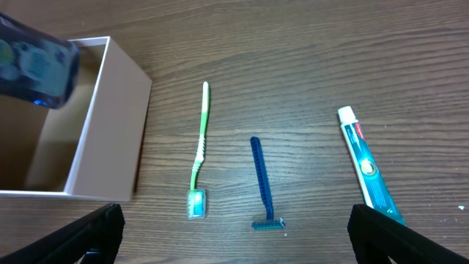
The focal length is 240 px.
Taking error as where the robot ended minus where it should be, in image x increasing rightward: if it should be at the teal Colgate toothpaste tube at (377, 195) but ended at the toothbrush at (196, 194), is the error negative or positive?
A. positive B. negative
B.
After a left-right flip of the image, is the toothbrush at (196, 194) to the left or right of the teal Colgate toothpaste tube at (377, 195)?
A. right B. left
A.
